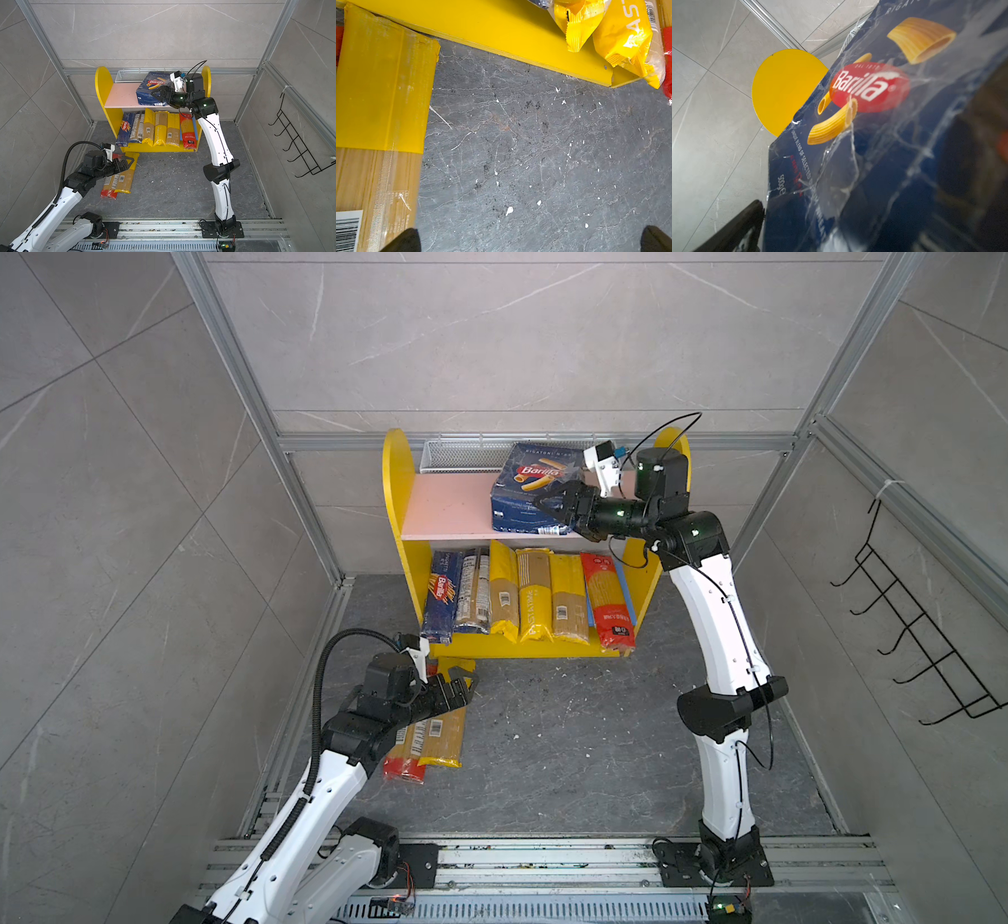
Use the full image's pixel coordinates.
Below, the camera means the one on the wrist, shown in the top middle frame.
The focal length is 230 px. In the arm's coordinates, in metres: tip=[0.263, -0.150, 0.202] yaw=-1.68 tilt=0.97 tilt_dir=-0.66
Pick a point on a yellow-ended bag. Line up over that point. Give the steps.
Yellow-ended bag: pixel (373, 117)
Spot straight below the gripper: (419, 213)
Offset right in the picture ≈ -0.057 m
Offset up in the picture ≈ 0.080 m
Picture right, in the arm's axes = (cos(yaw), sin(yaw)) = (cos(-1.68), sin(-1.68)) = (-0.109, -0.994)
Picture up, in the arm's axes = (-sin(yaw), cos(yaw)) = (0.994, -0.109)
Move = offset right * picture right + offset up * picture up = -0.057 * (-0.109, -0.994) + 0.080 * (0.994, -0.109) = (0.086, 0.048) m
Goal = tip + move = (0.263, -0.150) + (0.086, 0.048) = (0.349, -0.102) m
Length of the move = sqrt(0.086^2 + 0.048^2) = 0.098 m
Lined up already (within 0.02 m)? 0.098 >= 0.02, so no
